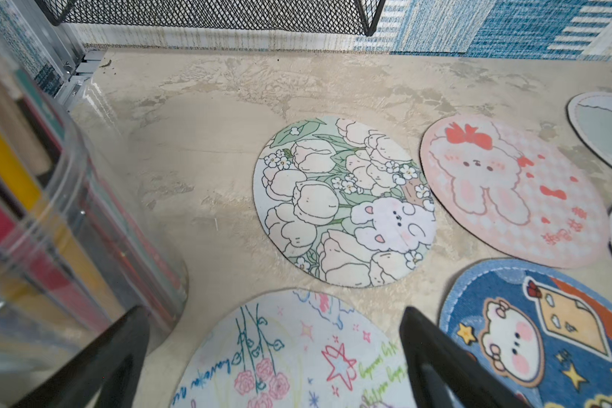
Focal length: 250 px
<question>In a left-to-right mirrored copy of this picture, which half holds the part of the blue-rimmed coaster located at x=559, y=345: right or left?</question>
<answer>left</answer>
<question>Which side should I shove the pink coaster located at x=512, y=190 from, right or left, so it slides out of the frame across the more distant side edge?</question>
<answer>right</answer>
